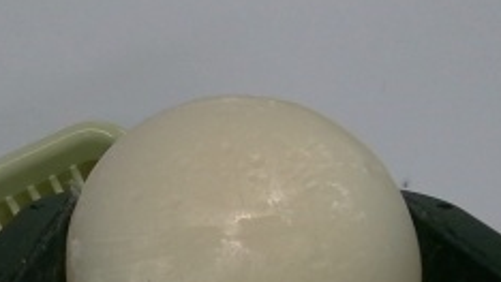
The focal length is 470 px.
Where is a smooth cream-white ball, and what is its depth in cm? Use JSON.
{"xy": [245, 253], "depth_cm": 7.2}
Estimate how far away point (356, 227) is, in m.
0.08
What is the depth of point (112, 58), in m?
0.23
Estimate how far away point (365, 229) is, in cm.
7.7
